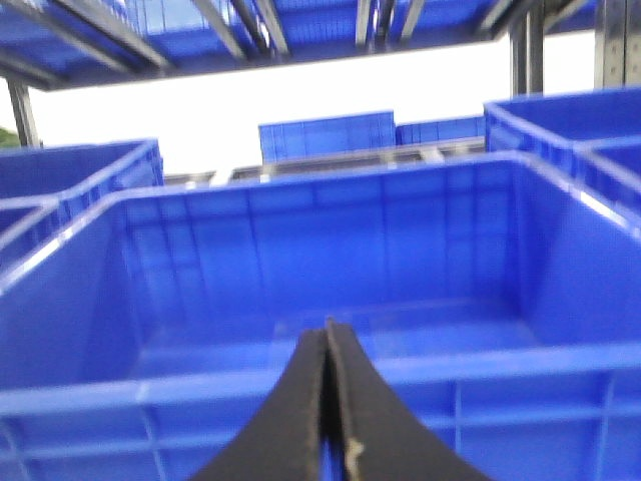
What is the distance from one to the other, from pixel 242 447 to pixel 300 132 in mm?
1567

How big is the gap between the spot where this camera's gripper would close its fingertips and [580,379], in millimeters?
152

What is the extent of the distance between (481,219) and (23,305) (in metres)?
0.42

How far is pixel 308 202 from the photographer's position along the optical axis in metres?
0.51

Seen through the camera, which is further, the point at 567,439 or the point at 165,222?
the point at 165,222

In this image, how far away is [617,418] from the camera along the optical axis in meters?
0.22

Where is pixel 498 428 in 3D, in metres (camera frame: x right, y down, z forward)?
(0.082, 0.090, 0.225)

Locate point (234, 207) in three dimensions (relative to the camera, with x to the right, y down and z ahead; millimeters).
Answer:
(-86, -22, 515)

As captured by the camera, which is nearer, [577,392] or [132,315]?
[577,392]

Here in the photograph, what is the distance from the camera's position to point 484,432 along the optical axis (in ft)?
0.74

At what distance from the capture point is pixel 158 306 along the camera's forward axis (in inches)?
21.95

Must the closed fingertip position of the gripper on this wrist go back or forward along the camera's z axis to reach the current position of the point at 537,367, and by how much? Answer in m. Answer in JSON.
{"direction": "forward", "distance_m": 0.091}

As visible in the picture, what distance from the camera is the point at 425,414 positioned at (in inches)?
8.75

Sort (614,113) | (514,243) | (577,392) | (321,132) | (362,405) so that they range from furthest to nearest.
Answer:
(321,132), (614,113), (514,243), (577,392), (362,405)

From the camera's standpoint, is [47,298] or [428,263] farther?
[428,263]

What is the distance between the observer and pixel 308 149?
1607mm

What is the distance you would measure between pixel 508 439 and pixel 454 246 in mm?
317

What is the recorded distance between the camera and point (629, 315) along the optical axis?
0.33 meters

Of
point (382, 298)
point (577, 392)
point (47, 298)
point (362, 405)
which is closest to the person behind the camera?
point (362, 405)

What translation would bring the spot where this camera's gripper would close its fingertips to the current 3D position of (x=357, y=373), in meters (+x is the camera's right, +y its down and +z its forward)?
(0.004, -0.006, -0.027)

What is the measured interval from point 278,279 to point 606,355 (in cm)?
37.4

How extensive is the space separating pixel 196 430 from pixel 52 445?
6.8 centimetres

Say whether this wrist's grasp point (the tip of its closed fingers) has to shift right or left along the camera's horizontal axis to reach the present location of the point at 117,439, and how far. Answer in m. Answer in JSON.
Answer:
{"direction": "left", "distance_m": 0.095}

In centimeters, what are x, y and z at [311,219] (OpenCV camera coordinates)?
(-0.6, -1.0, 51.9)

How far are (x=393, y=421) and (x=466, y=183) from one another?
458 millimetres

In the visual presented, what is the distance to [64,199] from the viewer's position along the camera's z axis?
1.746 feet

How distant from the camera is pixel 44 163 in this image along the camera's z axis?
0.84m
